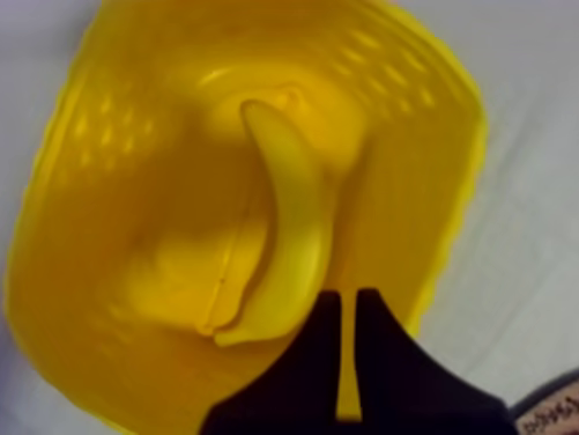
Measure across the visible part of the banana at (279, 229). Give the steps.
Physical span ≈ 14.0 cm
Edges: (266, 339), (293, 126)
Apparent span = sqrt((293 - 266)^2 + (339 - 126)^2) = 215 px
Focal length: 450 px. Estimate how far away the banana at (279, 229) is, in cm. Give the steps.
Distance = focal length * physical span / apparent span = 450 * 14.0 / 215 = 29.3 cm
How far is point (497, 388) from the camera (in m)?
0.324
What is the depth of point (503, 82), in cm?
31.1
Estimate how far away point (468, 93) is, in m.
0.195
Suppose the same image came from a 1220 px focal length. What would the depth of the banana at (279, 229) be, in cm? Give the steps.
Distance = focal length * physical span / apparent span = 1220 * 14.0 / 215 = 79.4 cm
